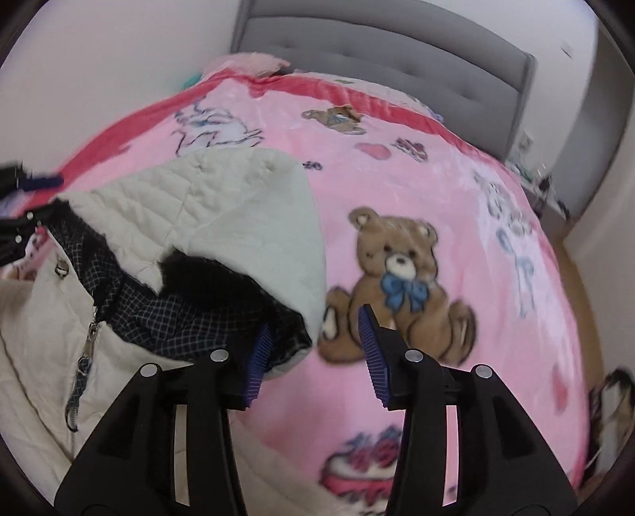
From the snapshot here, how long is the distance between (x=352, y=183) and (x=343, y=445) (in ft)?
1.16

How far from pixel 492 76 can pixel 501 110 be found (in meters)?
0.18

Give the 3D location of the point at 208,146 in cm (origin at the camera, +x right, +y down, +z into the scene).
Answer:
(-20.8, -20.1, 40.4)

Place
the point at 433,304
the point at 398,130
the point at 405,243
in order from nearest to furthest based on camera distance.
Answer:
the point at 433,304, the point at 405,243, the point at 398,130

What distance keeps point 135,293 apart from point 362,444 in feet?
0.74

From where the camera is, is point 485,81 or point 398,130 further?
point 485,81

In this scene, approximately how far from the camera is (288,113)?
1.909 feet

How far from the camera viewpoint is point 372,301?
0.783 feet

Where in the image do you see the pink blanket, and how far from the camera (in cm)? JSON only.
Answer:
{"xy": [457, 199], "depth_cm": 41.6}

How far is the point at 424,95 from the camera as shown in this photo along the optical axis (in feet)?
2.87

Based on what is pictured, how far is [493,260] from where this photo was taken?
32.2 cm

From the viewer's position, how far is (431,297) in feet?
0.83

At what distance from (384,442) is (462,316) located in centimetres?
16.8

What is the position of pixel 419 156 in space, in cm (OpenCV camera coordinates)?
(24.1, -22.5, 51.2)

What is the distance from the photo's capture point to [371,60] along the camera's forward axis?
0.85 metres

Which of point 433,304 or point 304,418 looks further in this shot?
point 433,304

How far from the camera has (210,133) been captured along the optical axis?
444 mm

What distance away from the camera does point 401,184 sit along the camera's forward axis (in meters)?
0.40
